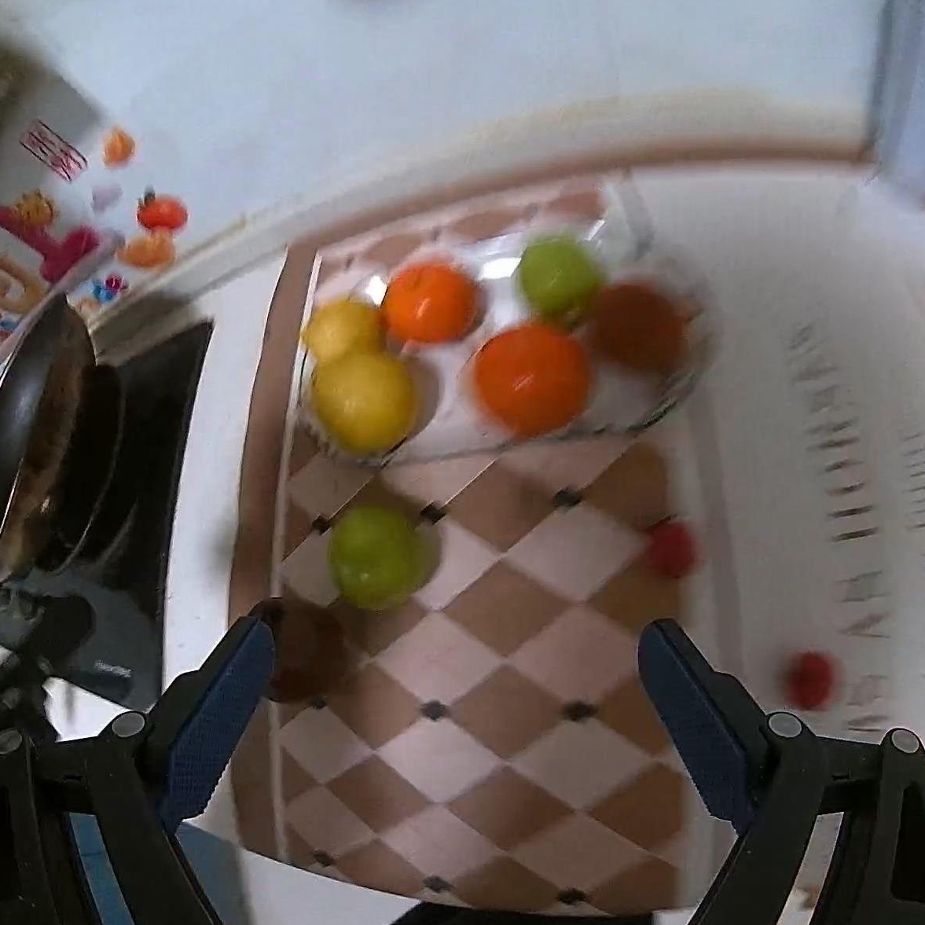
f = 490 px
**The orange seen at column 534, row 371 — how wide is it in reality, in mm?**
about 62 millimetres

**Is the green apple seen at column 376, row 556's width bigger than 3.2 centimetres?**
yes

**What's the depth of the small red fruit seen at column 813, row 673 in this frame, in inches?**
about 7.1 inches

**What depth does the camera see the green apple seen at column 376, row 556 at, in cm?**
about 25.2 centimetres

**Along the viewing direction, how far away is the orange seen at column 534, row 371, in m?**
about 0.243 metres

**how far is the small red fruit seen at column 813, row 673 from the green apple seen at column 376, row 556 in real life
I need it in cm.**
about 23.8 centimetres

